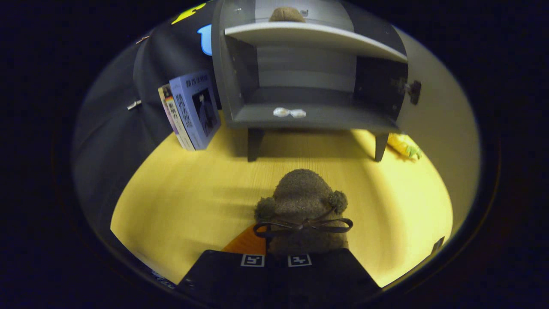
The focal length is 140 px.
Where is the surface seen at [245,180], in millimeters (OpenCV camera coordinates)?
(-65, 49, 279)

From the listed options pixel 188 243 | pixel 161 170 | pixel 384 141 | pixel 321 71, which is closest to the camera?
pixel 188 243

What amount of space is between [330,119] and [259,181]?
0.189 m

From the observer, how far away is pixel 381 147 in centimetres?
27.9

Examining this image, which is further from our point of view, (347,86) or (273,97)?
(347,86)

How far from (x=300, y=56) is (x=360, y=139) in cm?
36.9

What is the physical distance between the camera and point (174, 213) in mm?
211

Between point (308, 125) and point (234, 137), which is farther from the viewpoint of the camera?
point (234, 137)

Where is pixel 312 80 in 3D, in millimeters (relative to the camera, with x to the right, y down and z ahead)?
(121, -313, 402)

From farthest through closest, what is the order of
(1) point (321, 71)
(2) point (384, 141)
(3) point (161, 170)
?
(1) point (321, 71) → (3) point (161, 170) → (2) point (384, 141)

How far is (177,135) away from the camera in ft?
1.131

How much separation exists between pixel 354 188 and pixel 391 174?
13.5 centimetres

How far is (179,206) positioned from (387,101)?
1.743ft

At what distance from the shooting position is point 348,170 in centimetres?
29.3

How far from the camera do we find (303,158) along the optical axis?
0.325 meters

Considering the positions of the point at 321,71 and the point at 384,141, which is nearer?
the point at 384,141

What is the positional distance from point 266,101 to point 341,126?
0.572 feet

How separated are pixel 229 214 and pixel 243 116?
199 mm

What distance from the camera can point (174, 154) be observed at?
1.200 feet

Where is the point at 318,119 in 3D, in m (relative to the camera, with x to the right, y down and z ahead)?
(0.064, -0.075, 0.210)

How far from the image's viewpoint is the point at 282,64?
36.5 centimetres

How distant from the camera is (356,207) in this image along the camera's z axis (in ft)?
0.729

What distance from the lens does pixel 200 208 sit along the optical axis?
0.743 ft
